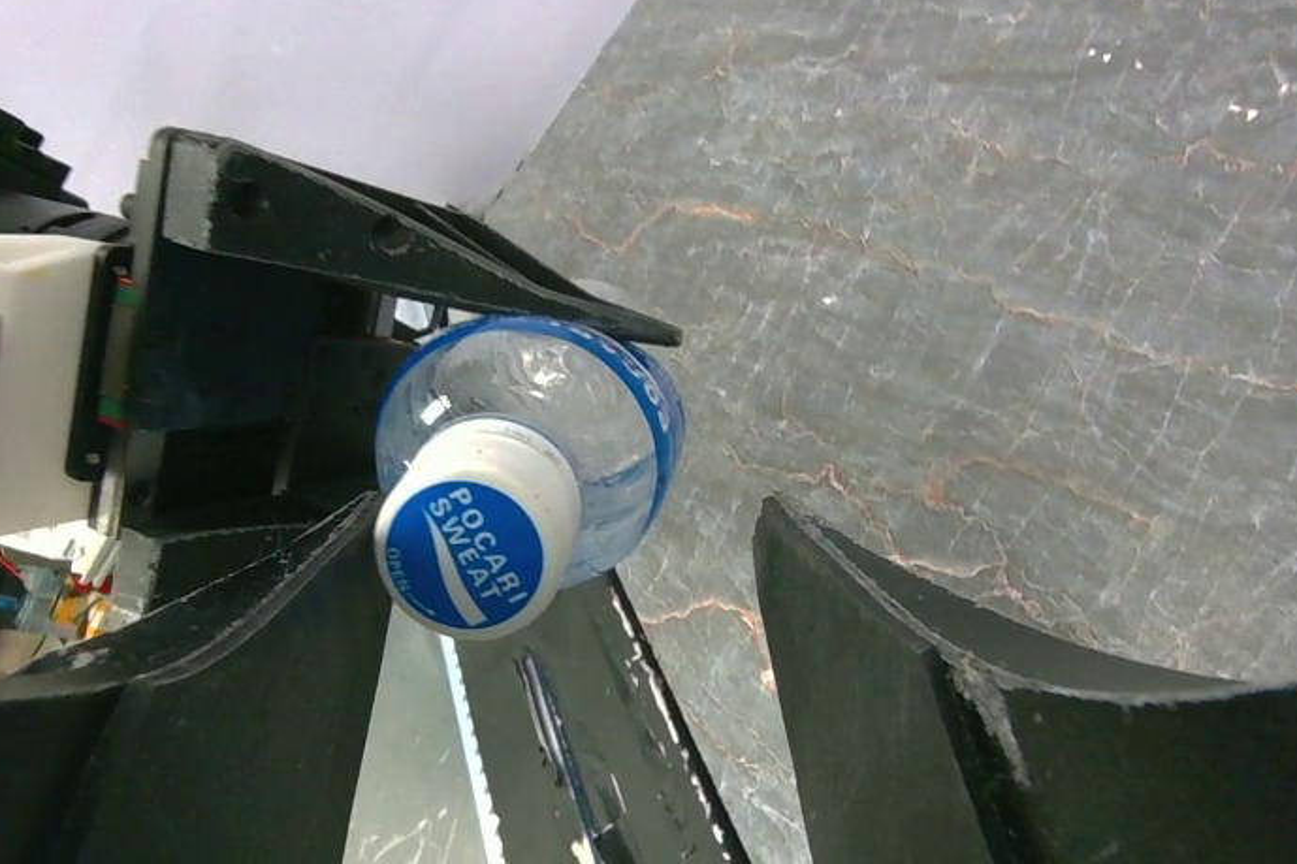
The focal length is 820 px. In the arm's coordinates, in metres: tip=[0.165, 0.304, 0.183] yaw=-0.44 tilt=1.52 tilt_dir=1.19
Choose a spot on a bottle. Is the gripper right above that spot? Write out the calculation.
Bottle: at (507, 432)
Going straight down, the gripper lands at: (991, 690)
Offset right in the image ≈ 0.006 m (as if seen from straight overhead; perspective puts the point's pixel left of the landing spot)
Offset up in the image ≈ 0.004 m
Image right, in the arm's axes = (cos(yaw), sin(yaw)) = (cos(-0.44), sin(-0.44)) = (0.905, -0.426)
Image up, in the arm's axes = (-sin(yaw), cos(yaw)) = (0.426, 0.905)
Move = offset right × image right + offset up × image up = 0.006 × (0.905, -0.426) + 0.004 × (0.426, 0.905) = (0.007, 0.001) m
New position = tip + move = (0.165, 0.304) + (0.007, 0.001) = (0.172, 0.305) m
Distance to move = √(0.007² + 0.001²) = 0.007 m
Lined up (within 0.02 m)? 0.007 < 0.02, so yes
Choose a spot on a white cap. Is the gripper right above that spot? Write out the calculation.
White cap: at (479, 516)
Going straight down, the gripper lands at: (991, 690)
Offset right in the image ≈ 0.008 m (as if seen from straight overhead; perspective puts the point's pixel left of the landing spot)
Offset up in the image ≈ -0.014 m (as if seen from straight overhead; perspective puts the point's pixel above the landing spot)
Image right, in the arm's axes = (cos(yaw), sin(yaw)) = (cos(-0.44), sin(-0.44)) = (0.905, -0.426)
Image up, in the arm's axes = (-sin(yaw), cos(yaw)) = (0.426, 0.905)
Move = offset right × image right + offset up × image up = 0.008 × (0.905, -0.426) + (-0.014) × (0.426, 0.905) = (0.001, -0.016) m
New position = tip + move = (0.165, 0.304) + (0.001, -0.016) = (0.166, 0.288) m
Distance to move = √(0.001² + (-0.016)²) = 0.016 m
Lined up (within 0.02 m)? 0.016 < 0.02, so yes
